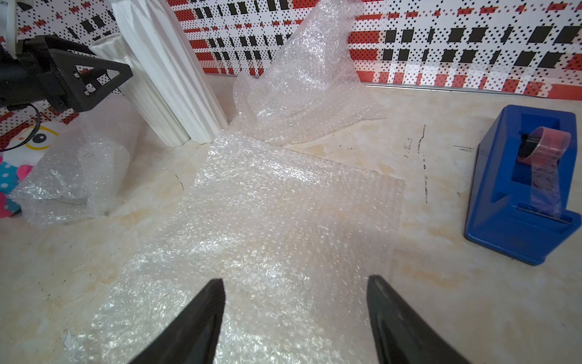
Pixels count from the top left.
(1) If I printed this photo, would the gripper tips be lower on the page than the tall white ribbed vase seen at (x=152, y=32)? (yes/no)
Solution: Yes
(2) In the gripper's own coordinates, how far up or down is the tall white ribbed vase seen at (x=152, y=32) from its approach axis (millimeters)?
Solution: 131 millimeters up
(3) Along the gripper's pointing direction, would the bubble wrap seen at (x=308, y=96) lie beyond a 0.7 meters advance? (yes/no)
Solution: No
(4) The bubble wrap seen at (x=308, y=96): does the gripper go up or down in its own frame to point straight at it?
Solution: Up
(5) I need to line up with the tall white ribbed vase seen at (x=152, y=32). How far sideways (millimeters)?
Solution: 195 millimeters to the left
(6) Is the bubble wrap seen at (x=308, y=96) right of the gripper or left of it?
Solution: Right
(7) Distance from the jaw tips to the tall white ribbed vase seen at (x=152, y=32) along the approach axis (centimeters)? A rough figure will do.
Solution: 27 centimeters
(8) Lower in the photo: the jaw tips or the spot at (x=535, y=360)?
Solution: The spot at (x=535, y=360)
